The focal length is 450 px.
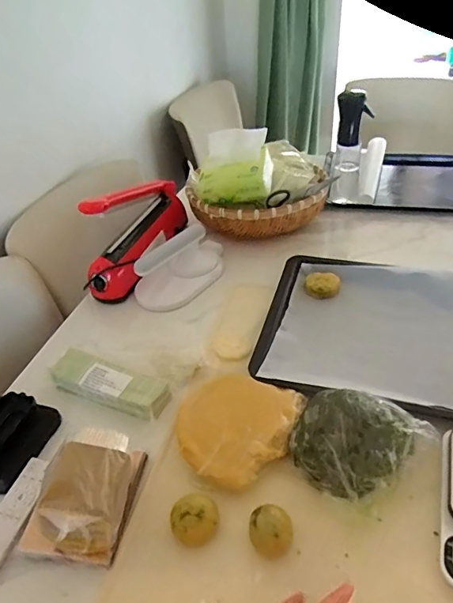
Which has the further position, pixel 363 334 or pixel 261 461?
pixel 363 334

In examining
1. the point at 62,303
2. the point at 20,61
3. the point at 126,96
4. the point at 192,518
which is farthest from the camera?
the point at 126,96

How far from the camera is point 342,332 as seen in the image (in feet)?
2.36

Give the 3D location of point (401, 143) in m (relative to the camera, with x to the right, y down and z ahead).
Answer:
(0.623, -0.564, 1.593)

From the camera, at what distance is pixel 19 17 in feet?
3.61

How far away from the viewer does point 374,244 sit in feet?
2.93

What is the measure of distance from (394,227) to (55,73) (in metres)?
1.08

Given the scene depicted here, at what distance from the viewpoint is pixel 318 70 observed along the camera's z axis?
1.74 metres

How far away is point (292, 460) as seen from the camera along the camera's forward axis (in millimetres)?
537

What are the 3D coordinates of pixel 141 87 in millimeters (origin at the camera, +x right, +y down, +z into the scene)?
(-322, -815, 1704)

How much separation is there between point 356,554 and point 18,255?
742 mm

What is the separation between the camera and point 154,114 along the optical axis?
4.858 feet

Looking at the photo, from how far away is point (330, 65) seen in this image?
1.74 m

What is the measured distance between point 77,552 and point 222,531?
157 millimetres

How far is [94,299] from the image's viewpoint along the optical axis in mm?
841

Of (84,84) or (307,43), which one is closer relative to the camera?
(84,84)

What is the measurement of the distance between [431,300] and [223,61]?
1.62 m

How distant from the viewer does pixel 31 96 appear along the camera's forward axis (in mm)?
1300

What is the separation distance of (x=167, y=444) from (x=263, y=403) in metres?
0.14

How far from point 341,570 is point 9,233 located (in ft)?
2.68

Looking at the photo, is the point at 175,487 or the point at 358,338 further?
the point at 358,338

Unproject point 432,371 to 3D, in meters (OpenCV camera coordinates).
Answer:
(0.303, 0.102, 0.658)

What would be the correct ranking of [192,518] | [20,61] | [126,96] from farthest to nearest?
[126,96] > [20,61] > [192,518]
